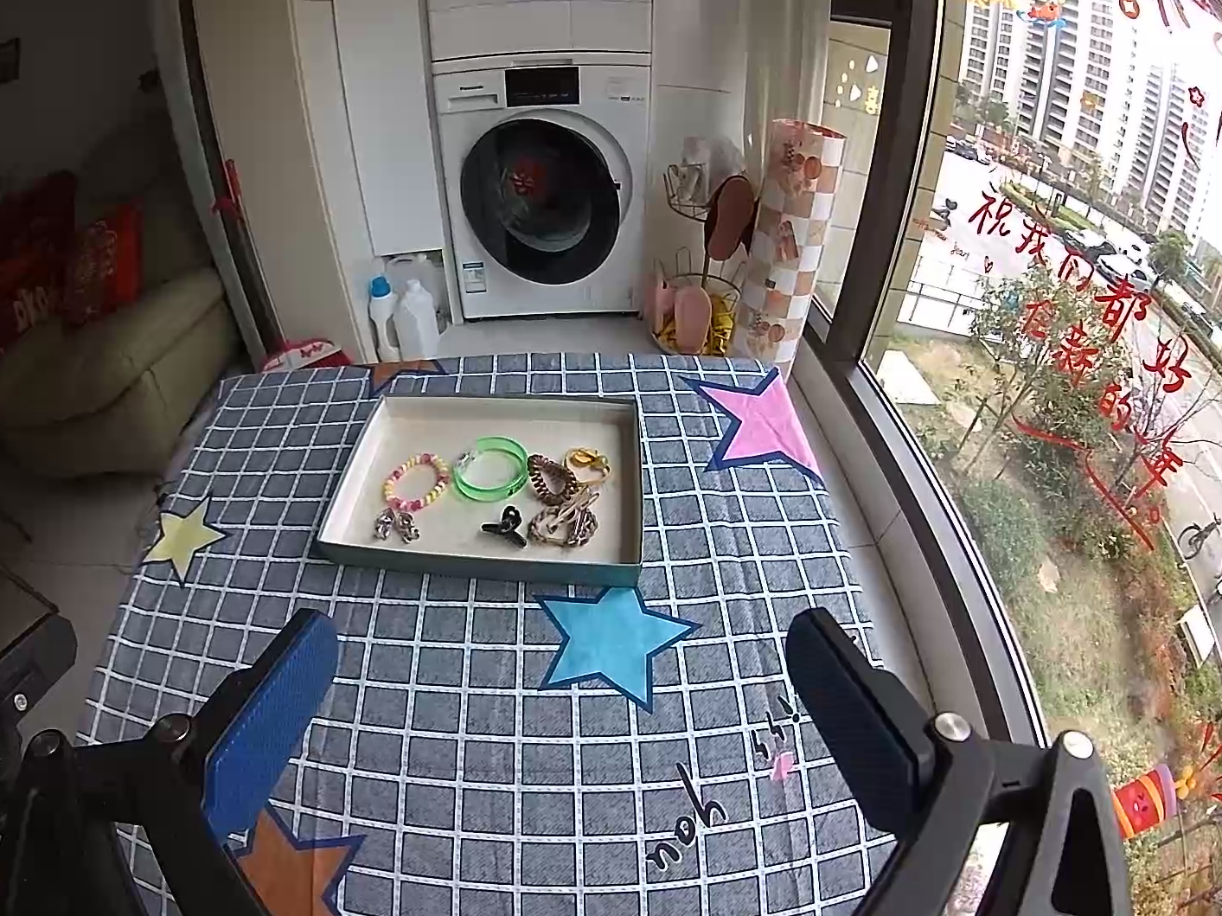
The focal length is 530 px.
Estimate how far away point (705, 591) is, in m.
0.443
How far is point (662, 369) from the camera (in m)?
0.655
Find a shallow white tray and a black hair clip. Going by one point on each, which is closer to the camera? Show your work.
Shallow white tray: pixel (407, 424), depth ≈ 59.9 cm
Black hair clip: pixel (508, 526), depth ≈ 47.9 cm
Depths: 47.9 < 59.9
Closer: black hair clip
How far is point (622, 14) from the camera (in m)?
1.007
